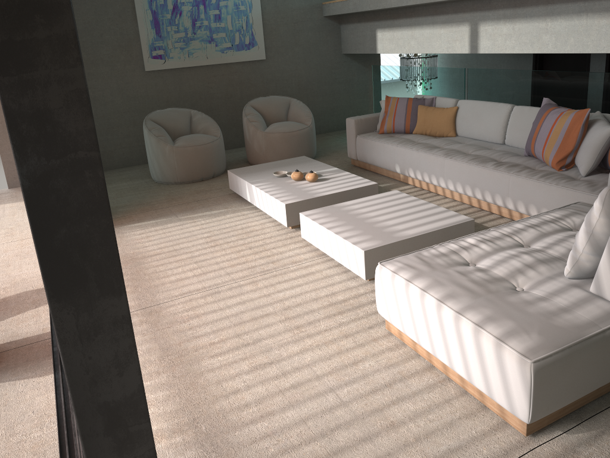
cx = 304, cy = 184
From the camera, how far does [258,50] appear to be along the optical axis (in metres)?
7.57

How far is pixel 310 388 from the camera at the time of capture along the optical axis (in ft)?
7.90

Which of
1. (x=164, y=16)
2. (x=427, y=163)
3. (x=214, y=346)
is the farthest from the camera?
(x=164, y=16)

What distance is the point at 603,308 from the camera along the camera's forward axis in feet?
7.08

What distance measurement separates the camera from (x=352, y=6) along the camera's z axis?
7184mm

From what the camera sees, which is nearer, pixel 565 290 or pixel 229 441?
pixel 229 441

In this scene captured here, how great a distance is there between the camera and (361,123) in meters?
6.02

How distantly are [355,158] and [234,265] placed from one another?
8.97ft

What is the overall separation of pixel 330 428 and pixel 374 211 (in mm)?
1973

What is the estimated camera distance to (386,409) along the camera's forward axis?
224 cm

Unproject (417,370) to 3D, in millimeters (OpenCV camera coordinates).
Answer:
(529, 871, 2479)

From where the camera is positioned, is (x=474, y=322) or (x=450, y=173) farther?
(x=450, y=173)

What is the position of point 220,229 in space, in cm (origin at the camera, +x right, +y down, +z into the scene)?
(-73, 38, 452)

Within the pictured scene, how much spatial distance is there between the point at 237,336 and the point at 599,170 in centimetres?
302

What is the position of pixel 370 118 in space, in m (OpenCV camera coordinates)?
(0.76, -0.76, 6.07)

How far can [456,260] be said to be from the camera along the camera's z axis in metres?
2.67

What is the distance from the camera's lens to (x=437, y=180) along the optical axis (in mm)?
4849

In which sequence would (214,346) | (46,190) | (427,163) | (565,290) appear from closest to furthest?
(46,190), (565,290), (214,346), (427,163)

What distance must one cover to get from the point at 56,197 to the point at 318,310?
2.39 metres

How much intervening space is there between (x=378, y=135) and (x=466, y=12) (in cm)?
165

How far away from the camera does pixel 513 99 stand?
19.8ft

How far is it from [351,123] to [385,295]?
360 cm

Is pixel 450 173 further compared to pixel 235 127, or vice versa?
pixel 235 127
